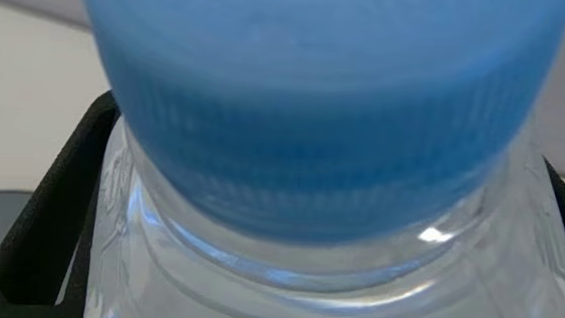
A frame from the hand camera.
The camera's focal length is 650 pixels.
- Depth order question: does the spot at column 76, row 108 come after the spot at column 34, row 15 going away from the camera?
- no
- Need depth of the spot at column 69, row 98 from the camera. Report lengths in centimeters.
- 45 cm.
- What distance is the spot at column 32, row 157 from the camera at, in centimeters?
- Roughly 42 cm.
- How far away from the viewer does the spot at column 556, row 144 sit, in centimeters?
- About 36 cm.
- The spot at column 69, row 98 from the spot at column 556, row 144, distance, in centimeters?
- 32 cm or so.
